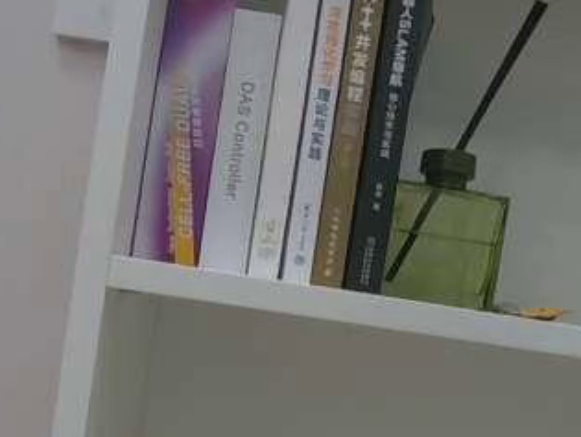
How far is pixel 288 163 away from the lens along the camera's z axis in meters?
0.466

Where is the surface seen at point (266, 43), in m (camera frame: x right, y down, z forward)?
(-0.015, -0.109, 0.480)

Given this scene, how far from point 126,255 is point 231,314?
0.208m

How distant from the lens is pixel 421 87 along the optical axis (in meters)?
0.669

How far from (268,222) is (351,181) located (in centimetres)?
5.8

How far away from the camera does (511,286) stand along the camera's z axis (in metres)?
0.654

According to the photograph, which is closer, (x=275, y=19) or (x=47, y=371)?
(x=275, y=19)

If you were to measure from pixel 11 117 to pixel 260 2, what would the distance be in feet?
0.787

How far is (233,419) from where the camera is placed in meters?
0.631

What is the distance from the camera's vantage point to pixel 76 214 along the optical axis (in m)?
0.649

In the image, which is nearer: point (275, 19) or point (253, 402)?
point (275, 19)

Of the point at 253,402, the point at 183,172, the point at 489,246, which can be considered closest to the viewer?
the point at 183,172

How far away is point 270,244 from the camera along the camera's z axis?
1.506 ft

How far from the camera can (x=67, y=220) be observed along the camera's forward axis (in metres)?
0.648

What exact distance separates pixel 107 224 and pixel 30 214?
0.276 metres

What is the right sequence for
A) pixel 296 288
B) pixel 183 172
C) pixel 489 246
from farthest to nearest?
pixel 489 246, pixel 183 172, pixel 296 288

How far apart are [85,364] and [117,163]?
0.367ft

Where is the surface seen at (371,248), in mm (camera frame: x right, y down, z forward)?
(51, 19, 462)

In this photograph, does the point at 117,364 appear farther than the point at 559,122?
No

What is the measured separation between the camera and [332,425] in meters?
0.635

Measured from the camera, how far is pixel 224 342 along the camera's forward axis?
63.8 centimetres

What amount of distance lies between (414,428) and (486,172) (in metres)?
0.241

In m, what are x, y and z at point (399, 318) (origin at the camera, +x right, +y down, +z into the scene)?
(0.061, 0.056, 0.407)
